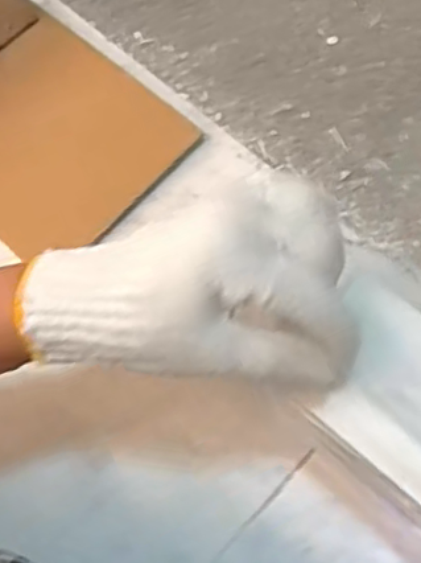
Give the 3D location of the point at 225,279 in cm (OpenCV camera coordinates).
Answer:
(0.6, -0.1, 32.0)

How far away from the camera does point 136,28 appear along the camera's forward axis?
0.609 metres

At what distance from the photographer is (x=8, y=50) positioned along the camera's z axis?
1.977 ft

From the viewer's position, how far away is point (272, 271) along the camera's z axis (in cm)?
32.3

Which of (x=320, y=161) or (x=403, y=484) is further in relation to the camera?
(x=320, y=161)

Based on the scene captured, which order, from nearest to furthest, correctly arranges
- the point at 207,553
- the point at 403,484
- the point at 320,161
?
the point at 403,484 → the point at 207,553 → the point at 320,161

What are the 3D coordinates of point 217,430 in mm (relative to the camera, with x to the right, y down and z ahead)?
(5, 91, 485)

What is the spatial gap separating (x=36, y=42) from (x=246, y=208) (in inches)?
13.15

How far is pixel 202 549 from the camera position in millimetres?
463

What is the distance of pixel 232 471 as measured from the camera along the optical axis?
0.475m

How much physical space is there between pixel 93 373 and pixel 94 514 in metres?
0.085

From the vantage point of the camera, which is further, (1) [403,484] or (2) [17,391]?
(2) [17,391]

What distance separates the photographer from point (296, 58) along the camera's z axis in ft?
1.895

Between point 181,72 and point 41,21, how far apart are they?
11.7 centimetres

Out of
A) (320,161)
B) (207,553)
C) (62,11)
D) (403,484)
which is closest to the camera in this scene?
(403,484)

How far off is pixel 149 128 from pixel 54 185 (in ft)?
0.275

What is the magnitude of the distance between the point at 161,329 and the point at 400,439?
5.29 inches

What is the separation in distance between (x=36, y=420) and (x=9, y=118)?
0.235 metres

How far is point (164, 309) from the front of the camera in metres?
0.326

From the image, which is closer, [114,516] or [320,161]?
[114,516]

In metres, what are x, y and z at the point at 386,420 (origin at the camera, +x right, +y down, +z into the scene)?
(0.086, 0.068, 0.375)

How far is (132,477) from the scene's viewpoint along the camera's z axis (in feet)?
1.578

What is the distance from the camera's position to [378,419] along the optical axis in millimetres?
376
